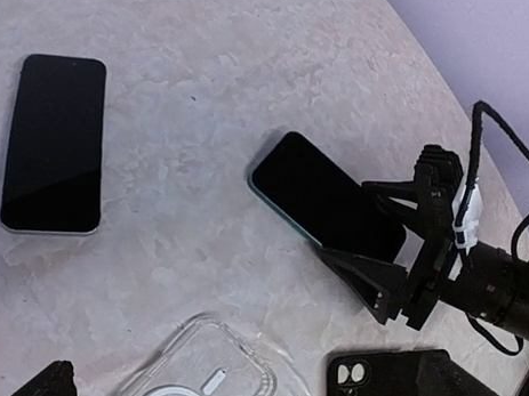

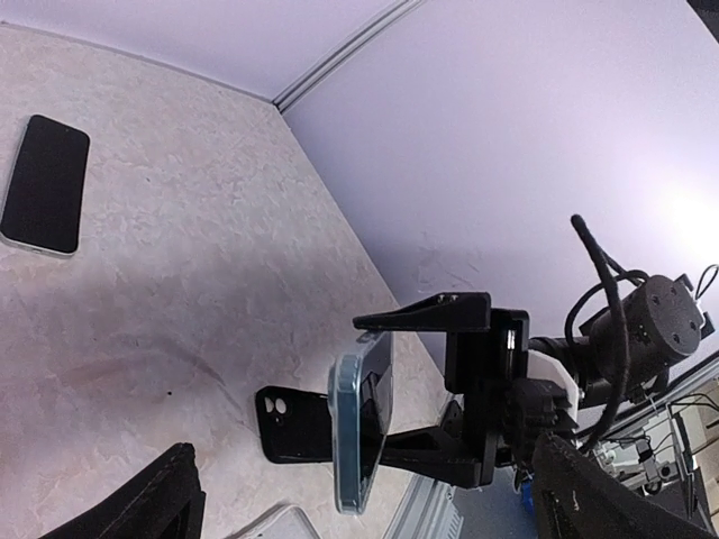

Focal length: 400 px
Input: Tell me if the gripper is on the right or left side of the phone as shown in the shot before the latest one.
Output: right
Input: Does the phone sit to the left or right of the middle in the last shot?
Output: left
